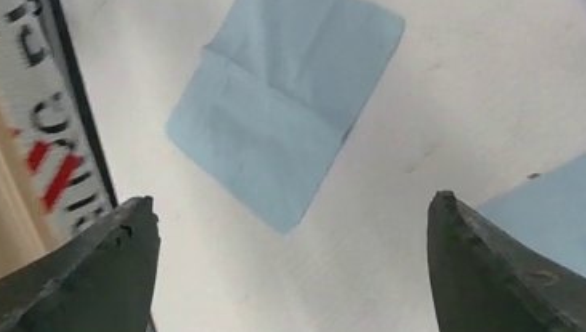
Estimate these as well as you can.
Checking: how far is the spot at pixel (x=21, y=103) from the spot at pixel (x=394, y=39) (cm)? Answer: 24.5cm
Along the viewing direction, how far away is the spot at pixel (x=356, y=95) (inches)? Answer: 14.6in
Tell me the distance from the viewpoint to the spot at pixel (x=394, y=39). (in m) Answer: 0.364m
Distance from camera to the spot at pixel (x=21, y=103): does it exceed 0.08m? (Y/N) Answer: Y
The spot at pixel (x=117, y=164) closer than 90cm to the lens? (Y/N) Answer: Y
